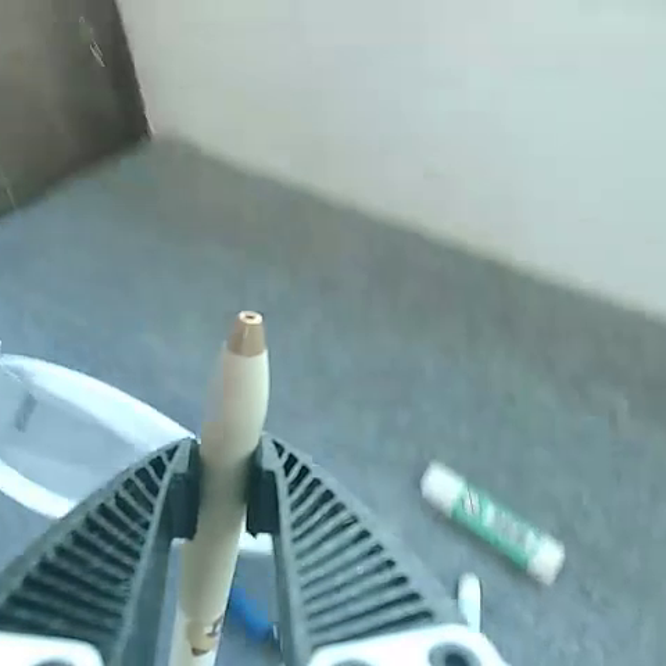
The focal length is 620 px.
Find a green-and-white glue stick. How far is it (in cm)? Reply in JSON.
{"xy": [525, 544], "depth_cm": 33.9}
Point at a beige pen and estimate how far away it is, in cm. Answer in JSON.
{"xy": [240, 387], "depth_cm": 11.7}
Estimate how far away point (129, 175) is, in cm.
73.9
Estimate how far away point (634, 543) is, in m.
0.348
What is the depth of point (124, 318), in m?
0.544
